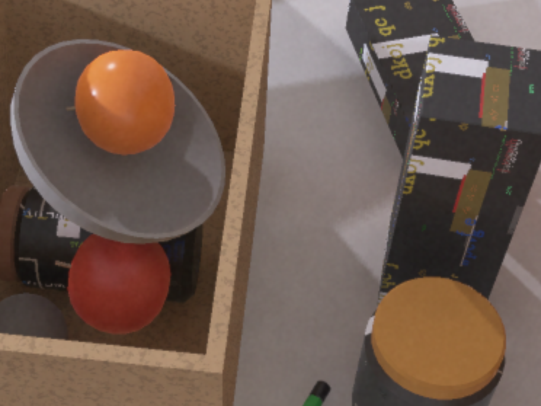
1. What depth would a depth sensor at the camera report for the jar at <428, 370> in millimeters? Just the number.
600
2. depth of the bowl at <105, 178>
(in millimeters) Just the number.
658
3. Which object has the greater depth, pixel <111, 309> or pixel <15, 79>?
pixel <15, 79>
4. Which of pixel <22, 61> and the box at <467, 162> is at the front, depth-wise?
box at <467, 162>
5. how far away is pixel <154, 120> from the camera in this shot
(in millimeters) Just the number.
634
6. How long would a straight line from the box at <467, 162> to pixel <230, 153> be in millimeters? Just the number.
259
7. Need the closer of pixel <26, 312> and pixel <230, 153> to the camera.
pixel <26, 312>
